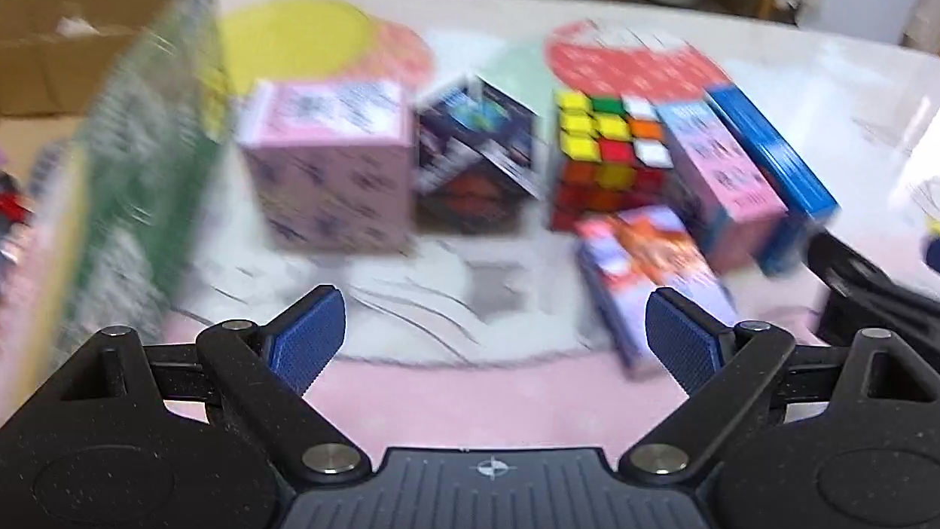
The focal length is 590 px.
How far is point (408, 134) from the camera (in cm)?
23.3
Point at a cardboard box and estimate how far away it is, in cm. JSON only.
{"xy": [326, 149], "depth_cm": 22.6}
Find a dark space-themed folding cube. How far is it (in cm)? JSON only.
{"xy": [485, 166], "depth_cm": 28.1}
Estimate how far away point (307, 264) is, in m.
0.273
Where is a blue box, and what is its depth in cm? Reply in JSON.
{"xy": [807, 200], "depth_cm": 27.8}
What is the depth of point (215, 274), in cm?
26.1
